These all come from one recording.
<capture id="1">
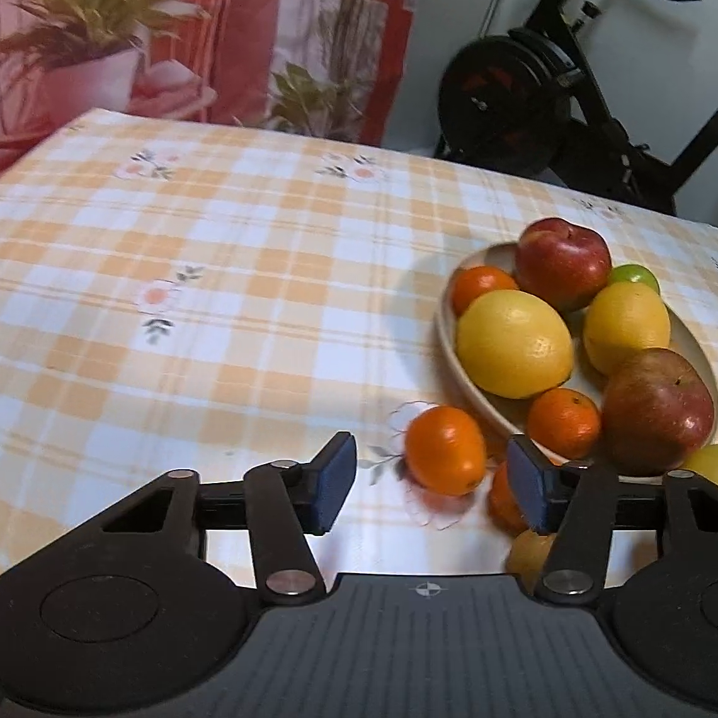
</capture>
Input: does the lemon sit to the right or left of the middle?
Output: right
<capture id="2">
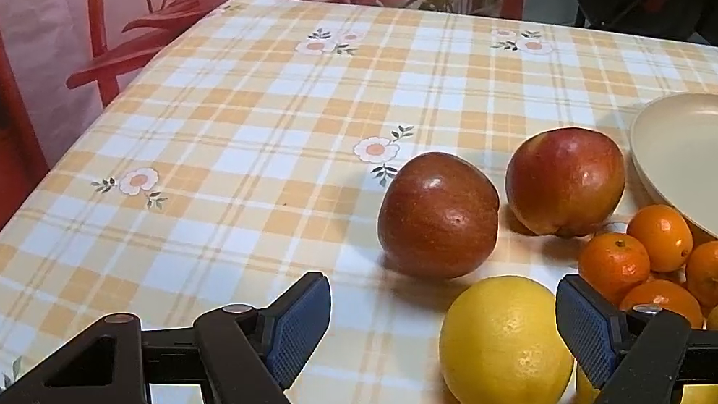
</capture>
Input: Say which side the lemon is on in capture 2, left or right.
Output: right
